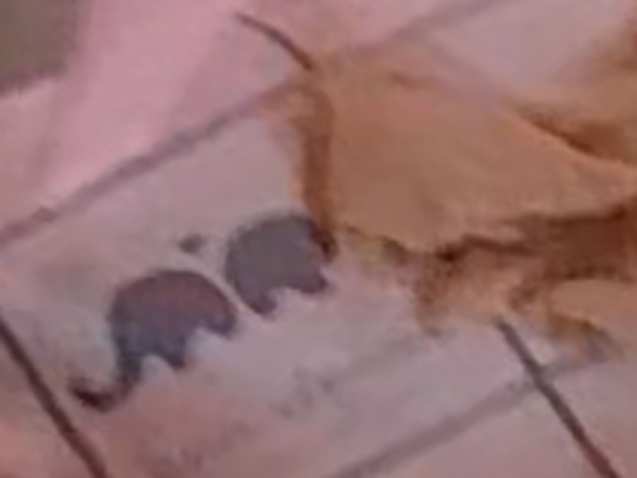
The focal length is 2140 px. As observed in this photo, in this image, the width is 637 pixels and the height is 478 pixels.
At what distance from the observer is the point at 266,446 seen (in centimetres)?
75.1

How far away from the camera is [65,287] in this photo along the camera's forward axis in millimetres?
771

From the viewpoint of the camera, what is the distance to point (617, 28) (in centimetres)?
81.9

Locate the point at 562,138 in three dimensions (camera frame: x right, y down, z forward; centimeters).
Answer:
(8.8, -3.6, 77.5)

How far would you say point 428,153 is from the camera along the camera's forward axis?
30.59 inches

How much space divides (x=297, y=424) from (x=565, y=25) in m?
0.19

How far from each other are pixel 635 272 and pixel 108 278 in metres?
0.19

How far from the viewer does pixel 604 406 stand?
75.7 centimetres

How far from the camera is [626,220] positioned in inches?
30.14

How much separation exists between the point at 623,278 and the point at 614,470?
6.8cm

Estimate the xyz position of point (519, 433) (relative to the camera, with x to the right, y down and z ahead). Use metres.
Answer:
(0.071, 0.069, 0.756)

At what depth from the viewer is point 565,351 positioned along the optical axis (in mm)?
762

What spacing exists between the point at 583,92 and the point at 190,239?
0.16 m

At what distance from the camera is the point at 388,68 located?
31.58 inches

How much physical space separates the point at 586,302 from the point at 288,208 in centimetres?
11.4

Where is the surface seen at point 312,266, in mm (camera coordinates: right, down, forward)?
(-2, 10, 774)

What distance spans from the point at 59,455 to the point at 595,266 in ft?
0.66

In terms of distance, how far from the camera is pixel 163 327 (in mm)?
765
